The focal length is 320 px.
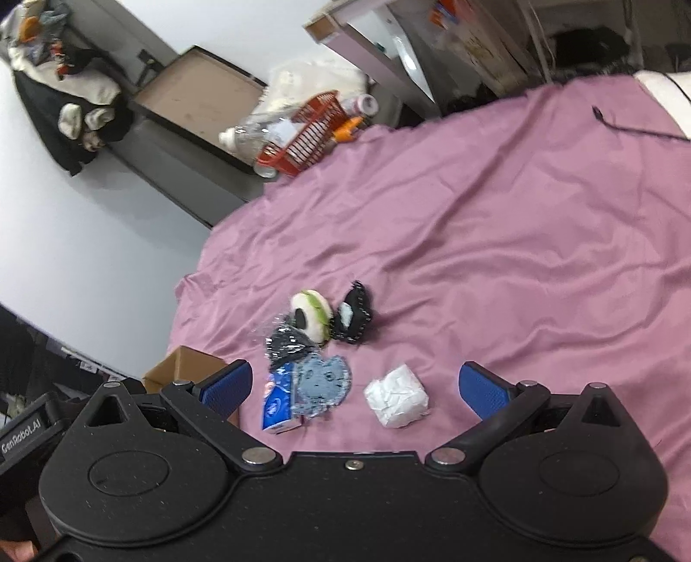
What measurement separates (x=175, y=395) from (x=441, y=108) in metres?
0.832

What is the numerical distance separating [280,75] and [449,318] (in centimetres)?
89.7

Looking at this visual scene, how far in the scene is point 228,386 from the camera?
0.347 feet

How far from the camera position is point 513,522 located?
3.6 centimetres

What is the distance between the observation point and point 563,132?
0.910 ft

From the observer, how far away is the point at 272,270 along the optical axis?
478 mm

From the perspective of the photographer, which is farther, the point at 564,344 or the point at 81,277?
the point at 81,277

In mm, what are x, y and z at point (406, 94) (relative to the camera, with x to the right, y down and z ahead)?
(105, -384, 567)

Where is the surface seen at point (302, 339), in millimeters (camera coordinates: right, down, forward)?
(-57, 59, 345)

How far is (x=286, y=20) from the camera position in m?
0.670

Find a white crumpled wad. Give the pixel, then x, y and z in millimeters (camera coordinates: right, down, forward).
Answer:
(396, 395), at (32, 83, 231)

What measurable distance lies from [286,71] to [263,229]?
59.3 cm

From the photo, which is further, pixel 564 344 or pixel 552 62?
pixel 552 62

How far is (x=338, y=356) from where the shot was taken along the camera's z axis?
31.1 centimetres

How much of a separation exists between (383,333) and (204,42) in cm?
105.6

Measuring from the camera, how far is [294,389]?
311 mm

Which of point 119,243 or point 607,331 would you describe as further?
point 119,243

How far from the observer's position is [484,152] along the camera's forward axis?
33.1 cm
